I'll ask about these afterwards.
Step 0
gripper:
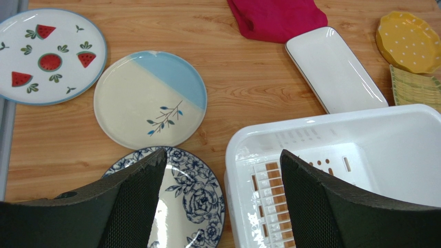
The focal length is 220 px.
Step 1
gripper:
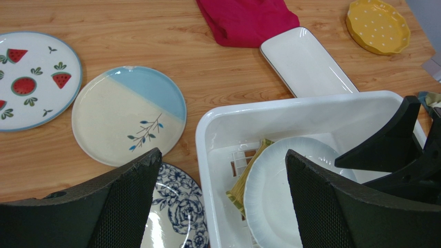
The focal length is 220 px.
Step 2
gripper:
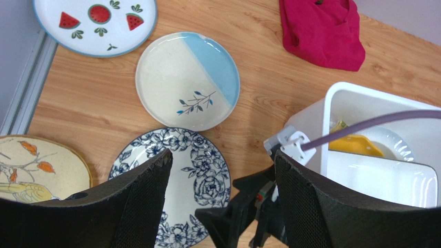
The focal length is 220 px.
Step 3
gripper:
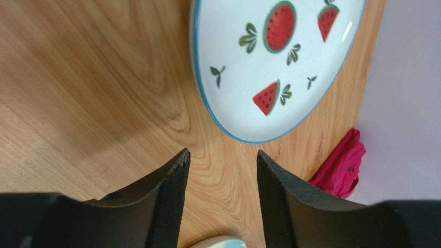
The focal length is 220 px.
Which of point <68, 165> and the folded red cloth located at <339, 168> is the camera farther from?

folded red cloth located at <339, 168>

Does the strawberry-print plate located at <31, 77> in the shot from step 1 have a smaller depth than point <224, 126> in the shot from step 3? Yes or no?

no

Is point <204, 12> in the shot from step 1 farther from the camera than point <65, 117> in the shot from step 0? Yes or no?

yes

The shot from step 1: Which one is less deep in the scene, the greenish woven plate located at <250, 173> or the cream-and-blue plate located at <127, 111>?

greenish woven plate

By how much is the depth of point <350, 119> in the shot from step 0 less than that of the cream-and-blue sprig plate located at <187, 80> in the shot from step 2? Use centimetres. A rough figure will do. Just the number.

13

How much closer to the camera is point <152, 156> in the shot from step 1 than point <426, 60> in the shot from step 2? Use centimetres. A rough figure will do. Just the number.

54

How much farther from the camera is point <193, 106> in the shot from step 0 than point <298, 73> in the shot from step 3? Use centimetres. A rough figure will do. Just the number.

22

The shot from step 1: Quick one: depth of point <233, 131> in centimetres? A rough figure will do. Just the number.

35

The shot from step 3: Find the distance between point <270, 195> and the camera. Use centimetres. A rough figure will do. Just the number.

10

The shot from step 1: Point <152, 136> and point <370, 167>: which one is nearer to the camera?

point <370, 167>

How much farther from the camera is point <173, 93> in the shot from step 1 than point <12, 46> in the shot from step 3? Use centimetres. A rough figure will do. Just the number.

36

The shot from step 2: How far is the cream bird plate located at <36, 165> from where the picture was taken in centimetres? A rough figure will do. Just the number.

36

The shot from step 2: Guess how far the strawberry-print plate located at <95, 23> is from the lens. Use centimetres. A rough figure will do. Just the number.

42

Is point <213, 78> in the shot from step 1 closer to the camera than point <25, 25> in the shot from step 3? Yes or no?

no

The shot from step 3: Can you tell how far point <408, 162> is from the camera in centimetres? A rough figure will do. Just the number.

43

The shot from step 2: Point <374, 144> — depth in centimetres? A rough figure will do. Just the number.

43

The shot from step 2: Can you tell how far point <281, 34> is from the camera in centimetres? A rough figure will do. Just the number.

54

